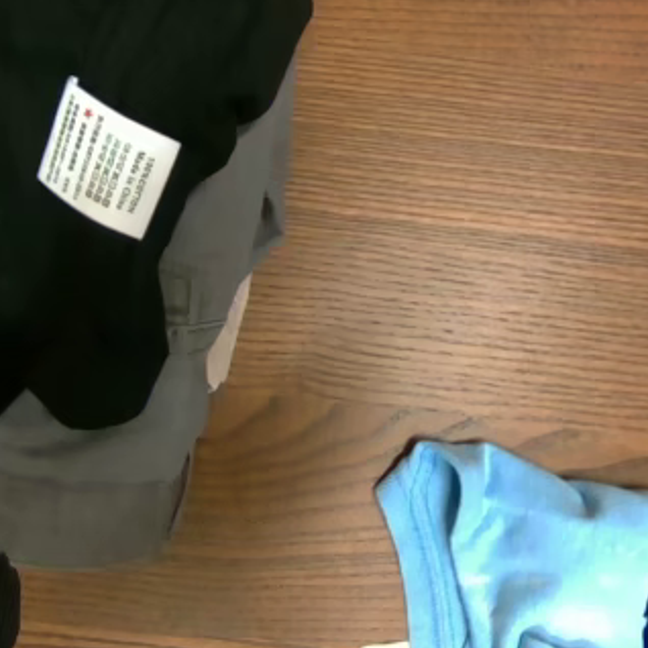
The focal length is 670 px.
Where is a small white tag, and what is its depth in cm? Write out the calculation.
Location: (111, 157)
Opposite edges: (51, 129), (160, 194)
Apparent size = √((160 − 51)² + (194 − 129)²) = 127 px
Physical size ≈ 3.0 cm
Distance = focal length × physical size / apparent size = 670 × 3.0 / 127 = 15.8 cm
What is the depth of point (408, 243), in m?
0.318
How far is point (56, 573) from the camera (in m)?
0.316
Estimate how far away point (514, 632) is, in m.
0.322
